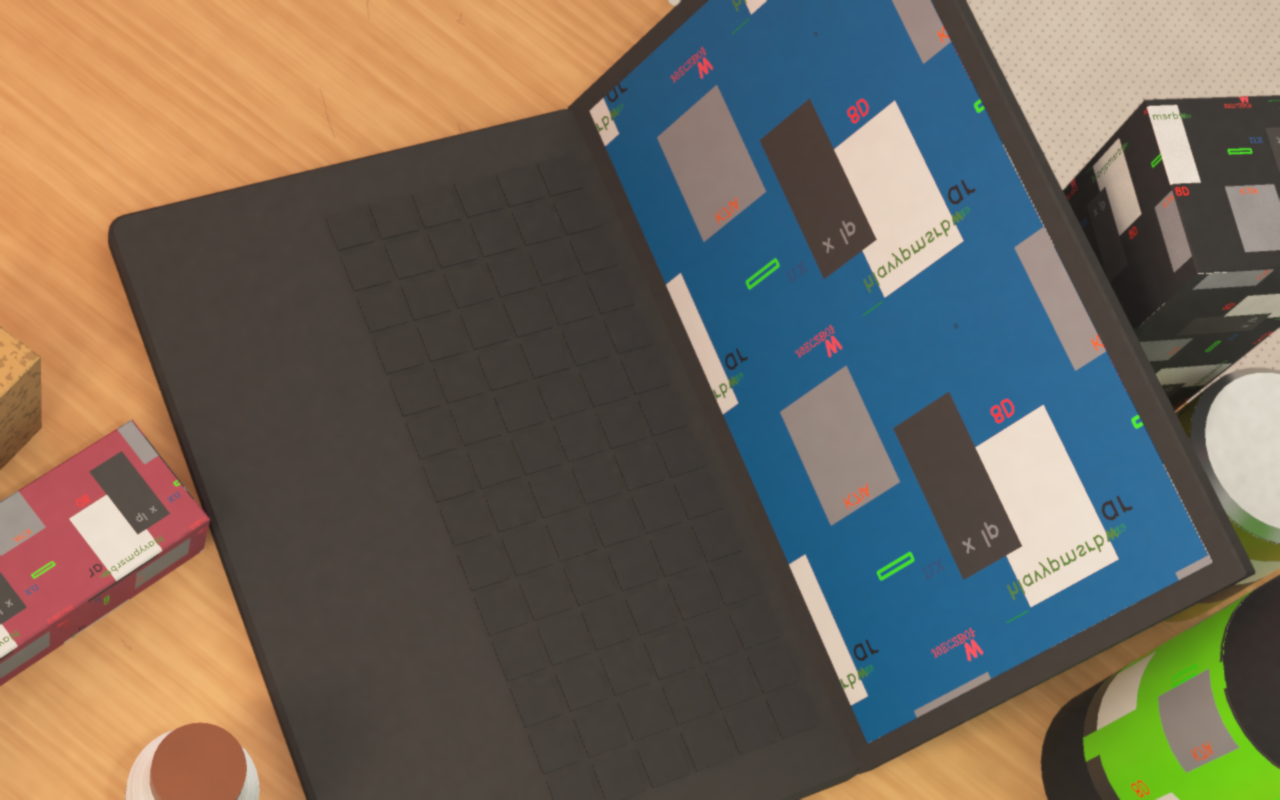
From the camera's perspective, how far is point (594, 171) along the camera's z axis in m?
0.898

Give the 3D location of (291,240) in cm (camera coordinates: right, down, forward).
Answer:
(-14.1, -6.5, 84.9)

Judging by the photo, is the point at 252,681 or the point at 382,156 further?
the point at 382,156

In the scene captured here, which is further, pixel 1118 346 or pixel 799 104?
pixel 799 104

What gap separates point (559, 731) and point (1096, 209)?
0.282 meters

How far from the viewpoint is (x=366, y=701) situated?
2.571 feet

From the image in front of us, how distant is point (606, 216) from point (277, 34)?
0.162m

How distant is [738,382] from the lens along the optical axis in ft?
2.791

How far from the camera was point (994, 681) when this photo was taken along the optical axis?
0.775m

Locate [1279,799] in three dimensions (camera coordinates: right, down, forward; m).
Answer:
(0.224, 0.140, 0.735)

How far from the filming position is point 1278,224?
0.740 metres

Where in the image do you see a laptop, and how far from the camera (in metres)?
[674,423], 0.860 metres

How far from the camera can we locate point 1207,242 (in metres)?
0.729

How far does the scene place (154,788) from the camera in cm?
66.4

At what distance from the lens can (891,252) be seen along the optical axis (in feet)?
2.599

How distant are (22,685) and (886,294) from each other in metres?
0.351

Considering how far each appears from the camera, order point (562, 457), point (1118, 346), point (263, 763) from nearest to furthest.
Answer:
point (1118, 346)
point (263, 763)
point (562, 457)

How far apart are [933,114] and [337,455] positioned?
0.863ft
